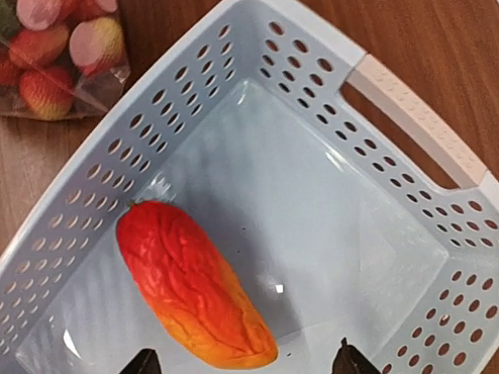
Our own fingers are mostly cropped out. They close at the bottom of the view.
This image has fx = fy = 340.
You're trying to reach the basket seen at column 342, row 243. Move left or right? right
Would a 0.2 meters advance of the TCP along its approach vector fall short of the basket? Yes or no? no
